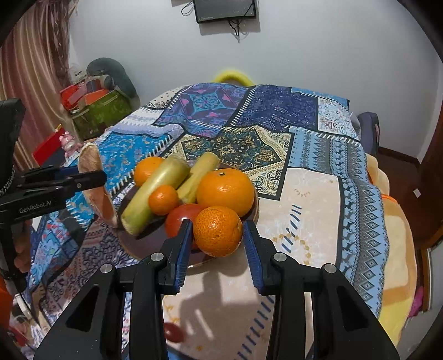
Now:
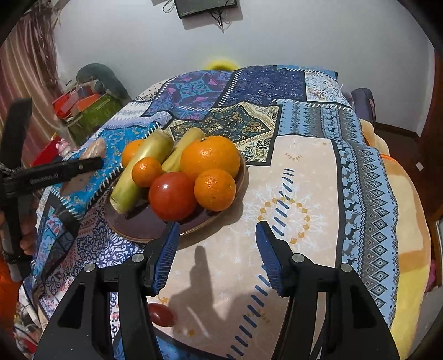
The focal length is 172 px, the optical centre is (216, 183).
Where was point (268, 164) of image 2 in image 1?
[278, 198]
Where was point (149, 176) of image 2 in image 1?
[166, 206]
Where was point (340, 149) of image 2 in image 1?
[345, 189]
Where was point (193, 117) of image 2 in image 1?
[205, 134]
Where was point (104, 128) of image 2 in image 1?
[112, 130]
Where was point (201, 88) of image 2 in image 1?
[215, 103]
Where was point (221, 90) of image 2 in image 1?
[234, 108]
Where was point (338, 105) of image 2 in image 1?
[348, 138]
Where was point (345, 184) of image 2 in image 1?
[345, 224]
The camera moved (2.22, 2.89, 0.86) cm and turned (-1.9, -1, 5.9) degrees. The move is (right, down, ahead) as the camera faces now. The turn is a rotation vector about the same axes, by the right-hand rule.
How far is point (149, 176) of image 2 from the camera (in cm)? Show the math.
Match in image 1: (166, 206)
Lens distortion: small
Corrected for the turn = (166, 206) rotated by (1.9, 1, -5.9) degrees = (172, 205)
Disparity in y = 205 − 176 = 29 px
Pixels from centre = 205 − 183 = 22 px
Depth = (focal length × move down − pixels from centre × move ahead) / disparity = (172 × 2.89 − 22 × 0.86) / 29 = (497.08 − 18.92) / 29 = 478.16 / 29 = 16.5 cm
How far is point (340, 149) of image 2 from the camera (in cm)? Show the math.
Match in image 1: (345, 189)
Lens distortion: too large to triangulate
Depth by eye ≈ 18.9 cm
